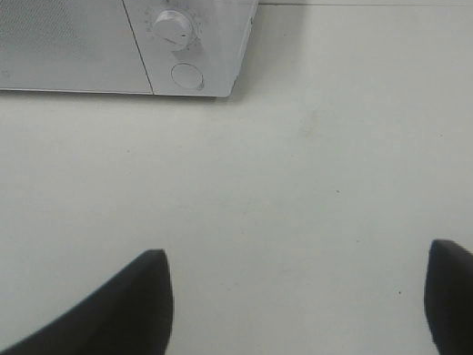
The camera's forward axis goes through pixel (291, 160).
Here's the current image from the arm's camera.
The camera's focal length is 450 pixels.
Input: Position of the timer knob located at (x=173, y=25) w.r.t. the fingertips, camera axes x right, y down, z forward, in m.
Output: (-0.115, -0.160, 0.322)
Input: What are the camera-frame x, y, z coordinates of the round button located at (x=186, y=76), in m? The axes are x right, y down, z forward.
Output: (-0.116, -0.092, 0.505)
